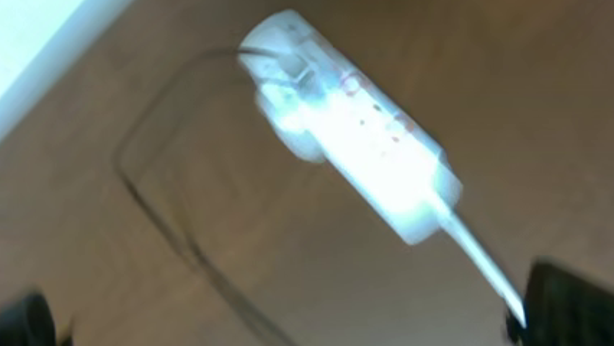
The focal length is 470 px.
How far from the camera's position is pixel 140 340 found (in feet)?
1.512

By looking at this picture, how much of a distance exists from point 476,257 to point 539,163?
0.089 metres

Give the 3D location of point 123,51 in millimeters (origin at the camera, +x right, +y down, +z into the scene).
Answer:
(-204, -135, 496)

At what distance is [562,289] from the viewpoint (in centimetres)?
8.7

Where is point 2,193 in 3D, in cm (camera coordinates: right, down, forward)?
(-36.1, 2.5, 52.7)

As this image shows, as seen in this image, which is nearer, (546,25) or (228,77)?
(546,25)

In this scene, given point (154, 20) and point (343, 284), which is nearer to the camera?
point (343, 284)

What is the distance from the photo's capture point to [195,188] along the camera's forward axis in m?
0.458

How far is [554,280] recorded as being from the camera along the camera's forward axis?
0.295 feet

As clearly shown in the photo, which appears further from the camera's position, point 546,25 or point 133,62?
point 133,62

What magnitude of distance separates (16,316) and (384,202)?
1.092 feet

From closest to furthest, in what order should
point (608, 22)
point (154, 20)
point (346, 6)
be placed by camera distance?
1. point (608, 22)
2. point (346, 6)
3. point (154, 20)

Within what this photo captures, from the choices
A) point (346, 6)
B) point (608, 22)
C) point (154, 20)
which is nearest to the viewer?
point (608, 22)

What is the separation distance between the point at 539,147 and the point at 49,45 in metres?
0.528

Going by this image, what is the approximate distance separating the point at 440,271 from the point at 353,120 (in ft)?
0.465

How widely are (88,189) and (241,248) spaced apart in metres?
0.191

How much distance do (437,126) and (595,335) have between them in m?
0.341

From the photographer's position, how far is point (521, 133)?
1.264 feet

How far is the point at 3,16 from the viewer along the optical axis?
46.6cm

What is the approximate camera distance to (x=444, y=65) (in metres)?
0.409

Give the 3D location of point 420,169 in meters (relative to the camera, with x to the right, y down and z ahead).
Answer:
(0.090, -0.003, 0.384)

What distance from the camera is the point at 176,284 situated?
1.492 feet

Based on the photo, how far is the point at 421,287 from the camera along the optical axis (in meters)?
0.395
